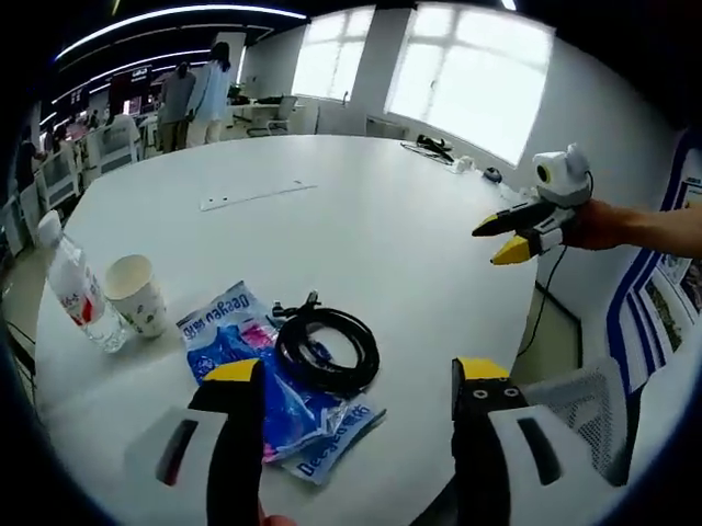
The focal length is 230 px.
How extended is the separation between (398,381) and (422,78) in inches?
117.35

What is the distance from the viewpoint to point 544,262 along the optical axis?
1814 millimetres

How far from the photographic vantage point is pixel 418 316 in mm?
307

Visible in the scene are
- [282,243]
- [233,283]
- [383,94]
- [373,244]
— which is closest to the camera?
[233,283]

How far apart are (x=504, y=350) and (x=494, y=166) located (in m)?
2.27

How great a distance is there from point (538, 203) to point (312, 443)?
0.38 m

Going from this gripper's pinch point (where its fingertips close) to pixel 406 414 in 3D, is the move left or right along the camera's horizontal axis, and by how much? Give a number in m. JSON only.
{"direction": "right", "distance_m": 0.053}

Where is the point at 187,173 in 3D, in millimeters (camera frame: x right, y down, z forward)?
(-488, -248, 496)

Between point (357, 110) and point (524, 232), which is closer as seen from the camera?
point (524, 232)

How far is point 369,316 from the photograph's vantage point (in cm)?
29.1

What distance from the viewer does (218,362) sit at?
0.17 metres

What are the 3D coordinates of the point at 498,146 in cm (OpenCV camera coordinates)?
(142.7, -115.5, 181.6)

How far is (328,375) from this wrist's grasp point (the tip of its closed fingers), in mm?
97

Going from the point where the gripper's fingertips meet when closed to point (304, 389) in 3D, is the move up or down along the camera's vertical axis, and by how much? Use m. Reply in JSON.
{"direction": "down", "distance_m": 0.067}

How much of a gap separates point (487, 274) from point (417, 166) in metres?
0.76

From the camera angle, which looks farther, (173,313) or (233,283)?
(233,283)

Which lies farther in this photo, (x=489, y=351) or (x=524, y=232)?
(x=489, y=351)

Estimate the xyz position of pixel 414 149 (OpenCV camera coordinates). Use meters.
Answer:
(0.374, -0.734, 1.379)

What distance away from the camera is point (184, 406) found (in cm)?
14.2

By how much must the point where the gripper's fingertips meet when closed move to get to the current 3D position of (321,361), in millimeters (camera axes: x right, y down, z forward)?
(-33, 49, 89)

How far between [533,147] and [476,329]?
227.4 cm

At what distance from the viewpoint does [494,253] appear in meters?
0.51

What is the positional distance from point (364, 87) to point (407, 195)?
2.91 meters

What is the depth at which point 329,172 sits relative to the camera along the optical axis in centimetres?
65.9

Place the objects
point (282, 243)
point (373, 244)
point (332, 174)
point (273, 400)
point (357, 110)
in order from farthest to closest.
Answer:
1. point (357, 110)
2. point (332, 174)
3. point (373, 244)
4. point (282, 243)
5. point (273, 400)

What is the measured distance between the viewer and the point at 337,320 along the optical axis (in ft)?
0.85

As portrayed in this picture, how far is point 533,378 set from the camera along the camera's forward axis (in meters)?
1.11
